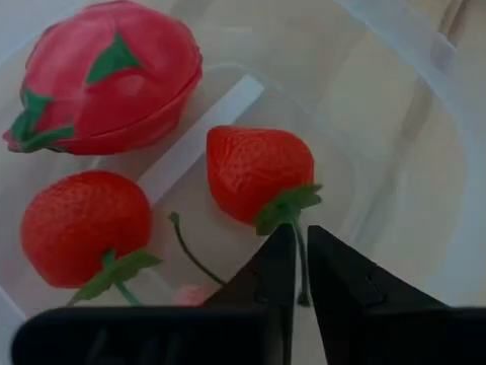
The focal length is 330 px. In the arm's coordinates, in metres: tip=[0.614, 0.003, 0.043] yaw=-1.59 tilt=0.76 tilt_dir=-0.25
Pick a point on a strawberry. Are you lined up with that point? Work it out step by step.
Strawberry: pixel (255, 173)
Spot straight below the gripper: (275, 260)
Offset right in the image ≈ -0.016 m
Offset up in the image ≈ 0.023 m
Image right, in the arm's axes = (cos(yaw), sin(yaw)) = (cos(-1.59), sin(-1.59)) = (-0.019, -1.000)
Image up, in the arm's axes = (-sin(yaw), cos(yaw)) = (1.000, -0.019)
Move = offset right × image right + offset up × image up = -0.016 × (-0.019, -1.000) + 0.023 × (1.000, -0.019) = (0.023, 0.016) m
Goal = tip + move = (0.614, 0.003) + (0.023, 0.016) = (0.637, 0.019) m
Length of the move = √(0.023² + 0.016²) = 0.028 m
Lined up (within 0.02 m)? 0.028 ≥ 0.02, so no
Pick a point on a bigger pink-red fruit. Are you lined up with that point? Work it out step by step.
Bigger pink-red fruit: pixel (110, 75)
Spot straight below the gripper: (275, 260)
Offset right in the image ≈ -0.066 m
Offset up in the image ≈ 0.048 m
Image right, in the arm's axes = (cos(yaw), sin(yaw)) = (cos(-1.59), sin(-1.59)) = (-0.019, -1.000)
Image up, in the arm's axes = (-sin(yaw), cos(yaw)) = (1.000, -0.019)
Move = offset right × image right + offset up × image up = -0.066 × (-0.019, -1.000) + 0.048 × (1.000, -0.019) = (0.049, 0.065) m
Goal = tip + move = (0.614, 0.003) + (0.049, 0.065) = (0.663, 0.068) m
Length of the move = √(0.049² + 0.065²) = 0.081 m
Lined up (within 0.02 m)? 0.081 ≥ 0.02, so no
